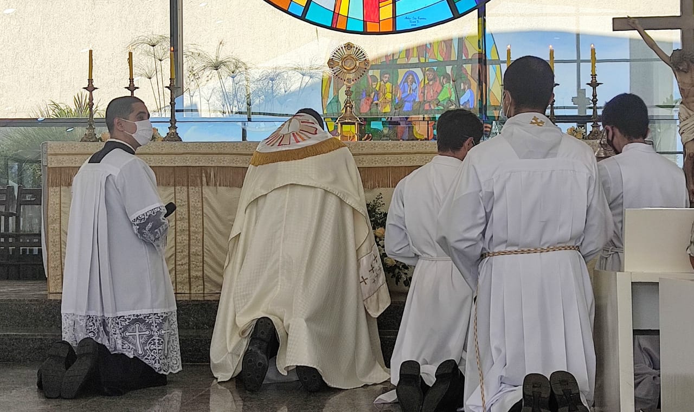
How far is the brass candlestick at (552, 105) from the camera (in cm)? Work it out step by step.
Endpoints: (555, 82), (551, 122)
Actual size ≈ 34.0 cm
Size in the image = √((555 − 551)² + (122 − 82)²) = 40 px
Focal length ≈ 880 px
Depth = focal length × actual size / size in the image = 880 × 34.0 / 40 = 748.0 cm
